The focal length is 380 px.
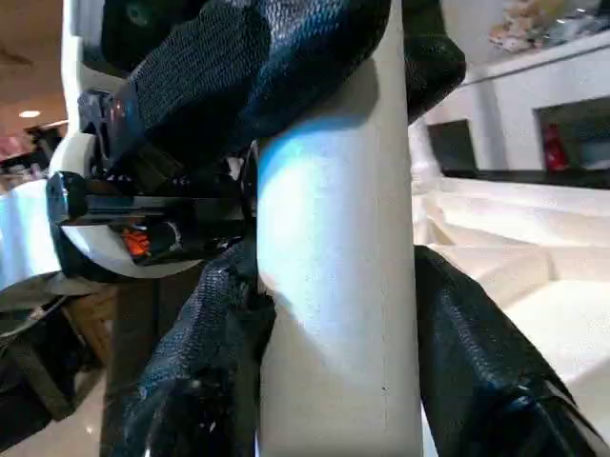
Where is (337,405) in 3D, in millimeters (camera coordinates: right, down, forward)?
(7, 36, 77)

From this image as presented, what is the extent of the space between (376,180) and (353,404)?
48mm

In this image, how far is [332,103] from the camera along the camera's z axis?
84 millimetres

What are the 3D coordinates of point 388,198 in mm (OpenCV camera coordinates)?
(19, -7, 85)

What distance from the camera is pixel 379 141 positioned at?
0.279 feet

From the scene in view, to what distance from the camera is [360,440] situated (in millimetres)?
76

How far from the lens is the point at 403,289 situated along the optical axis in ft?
0.279

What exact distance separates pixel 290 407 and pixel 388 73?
79mm

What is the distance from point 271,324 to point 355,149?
4.3 centimetres

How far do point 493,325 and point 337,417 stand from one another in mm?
36

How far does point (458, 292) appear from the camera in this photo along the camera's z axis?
0.260 ft

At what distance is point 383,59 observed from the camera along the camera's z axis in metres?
0.087

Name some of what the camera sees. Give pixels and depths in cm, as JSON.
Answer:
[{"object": "leg", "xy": [338, 287], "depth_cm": 8.0}]

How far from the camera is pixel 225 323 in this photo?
73 millimetres

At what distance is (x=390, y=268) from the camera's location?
84 mm
